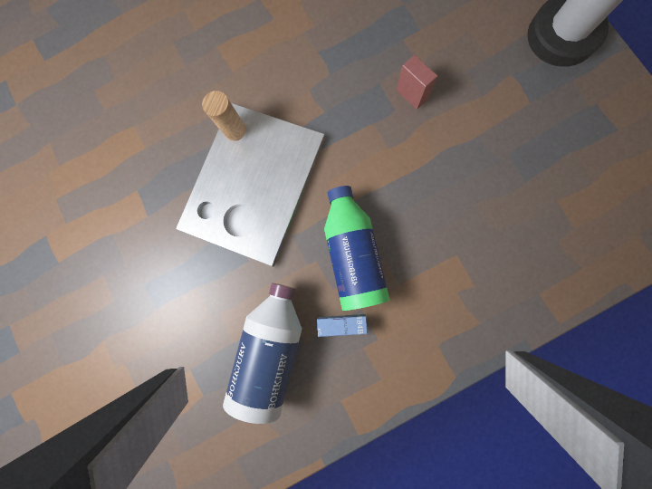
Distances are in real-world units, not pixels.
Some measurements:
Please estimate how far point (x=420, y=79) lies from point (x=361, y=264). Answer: 232 mm.
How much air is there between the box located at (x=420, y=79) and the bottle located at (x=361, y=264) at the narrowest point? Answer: 144 mm.
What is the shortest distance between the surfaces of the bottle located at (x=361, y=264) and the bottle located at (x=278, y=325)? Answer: 48 mm.
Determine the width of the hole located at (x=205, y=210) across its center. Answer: 24 mm.
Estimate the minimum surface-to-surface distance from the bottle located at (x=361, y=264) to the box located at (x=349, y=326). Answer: 9 mm.
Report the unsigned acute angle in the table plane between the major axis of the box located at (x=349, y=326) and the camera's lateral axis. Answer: 4°.
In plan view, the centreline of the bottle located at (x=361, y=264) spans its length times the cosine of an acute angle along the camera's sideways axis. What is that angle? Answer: 78°.
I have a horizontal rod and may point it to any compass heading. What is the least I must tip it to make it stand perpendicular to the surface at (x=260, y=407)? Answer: 65°.
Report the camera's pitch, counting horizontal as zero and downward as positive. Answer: 82°.
